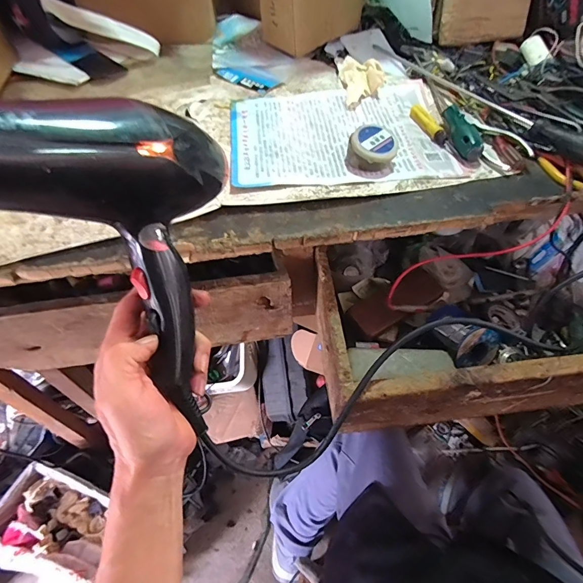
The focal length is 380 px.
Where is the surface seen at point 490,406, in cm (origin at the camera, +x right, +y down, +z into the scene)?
(23.4, 13.6, 44.7)

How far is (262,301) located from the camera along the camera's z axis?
481 mm

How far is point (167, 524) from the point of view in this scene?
11.07 inches

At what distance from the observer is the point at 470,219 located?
1.357 ft

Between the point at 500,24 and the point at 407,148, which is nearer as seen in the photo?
the point at 407,148

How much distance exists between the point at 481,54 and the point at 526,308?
384 mm

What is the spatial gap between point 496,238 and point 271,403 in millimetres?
566

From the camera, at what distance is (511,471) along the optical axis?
0.622m

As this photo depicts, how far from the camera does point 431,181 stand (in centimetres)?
44.2

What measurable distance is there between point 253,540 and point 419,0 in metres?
1.136

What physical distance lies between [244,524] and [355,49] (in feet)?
3.439

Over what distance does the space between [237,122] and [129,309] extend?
0.333m

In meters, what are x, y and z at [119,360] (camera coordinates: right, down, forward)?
(-0.118, 0.047, 0.260)

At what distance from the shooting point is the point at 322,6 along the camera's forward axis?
22.42 inches

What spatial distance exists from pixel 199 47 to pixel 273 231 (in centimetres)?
43.9

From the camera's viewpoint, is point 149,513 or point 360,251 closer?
point 149,513

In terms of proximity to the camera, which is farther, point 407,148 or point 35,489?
point 35,489

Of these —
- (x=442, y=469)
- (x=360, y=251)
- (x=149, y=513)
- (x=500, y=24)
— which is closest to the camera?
(x=149, y=513)

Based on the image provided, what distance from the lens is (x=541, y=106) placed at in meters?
0.488

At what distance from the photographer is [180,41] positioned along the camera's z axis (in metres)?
0.638

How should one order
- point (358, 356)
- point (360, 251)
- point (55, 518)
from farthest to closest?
point (55, 518)
point (360, 251)
point (358, 356)

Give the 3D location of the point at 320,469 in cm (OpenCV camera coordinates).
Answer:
(5.3, 32.4, 69.0)

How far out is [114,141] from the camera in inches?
9.04
